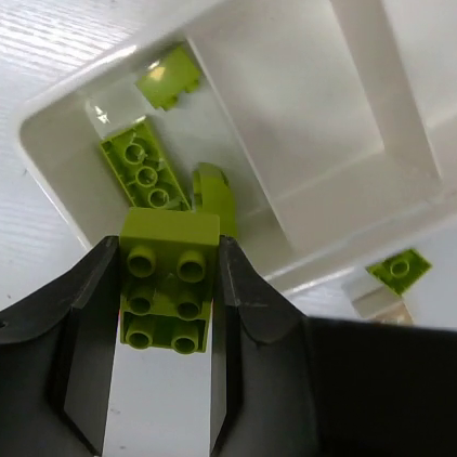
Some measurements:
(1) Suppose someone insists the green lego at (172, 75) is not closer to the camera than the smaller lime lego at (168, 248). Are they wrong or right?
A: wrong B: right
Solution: B: right
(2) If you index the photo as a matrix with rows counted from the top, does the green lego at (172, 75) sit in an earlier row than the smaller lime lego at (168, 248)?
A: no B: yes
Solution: B: yes
